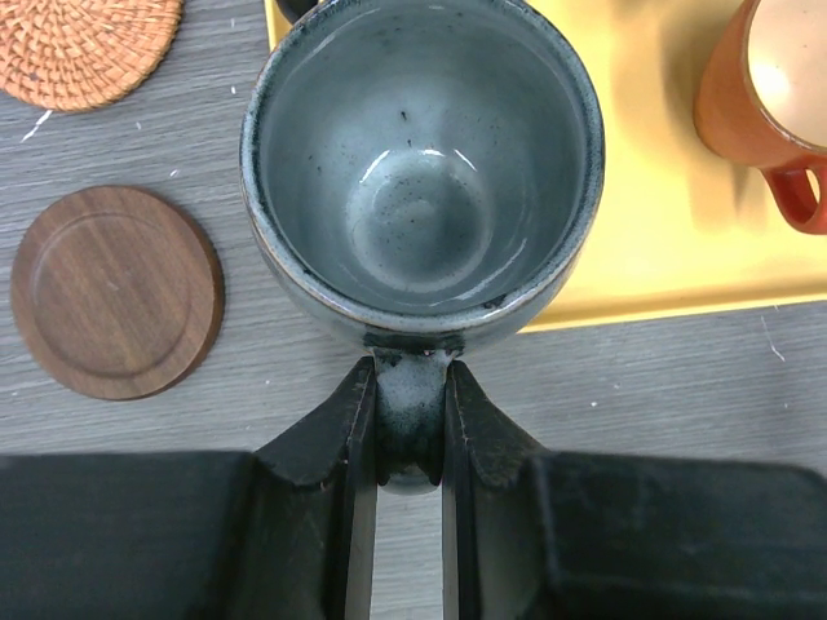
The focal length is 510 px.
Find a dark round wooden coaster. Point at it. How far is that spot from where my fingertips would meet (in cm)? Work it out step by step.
Where the fingertips would meet: at (405, 369), depth ~ 14.9 cm
Dark round wooden coaster: at (116, 291), depth ~ 21.0 cm
Ahead = object depth - fingertip depth = 21.0 - 14.9 = 6.1 cm
Right of the fingertips ~ -12.1 cm
Down from the fingertips ~ -2.6 cm
Total distance = sqrt(ahead**2 + right**2 + down**2) = sqrt(6.1**2 + (-12.1)**2 + (-2.6)**2) = 13.8 cm
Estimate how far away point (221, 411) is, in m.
0.217
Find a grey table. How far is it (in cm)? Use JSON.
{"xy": [646, 375], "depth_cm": 20.9}
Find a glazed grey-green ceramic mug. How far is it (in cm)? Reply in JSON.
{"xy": [420, 168], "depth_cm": 14.8}
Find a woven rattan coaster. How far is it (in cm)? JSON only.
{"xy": [84, 45], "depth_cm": 20.4}
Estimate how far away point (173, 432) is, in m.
0.218
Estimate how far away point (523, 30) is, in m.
0.120
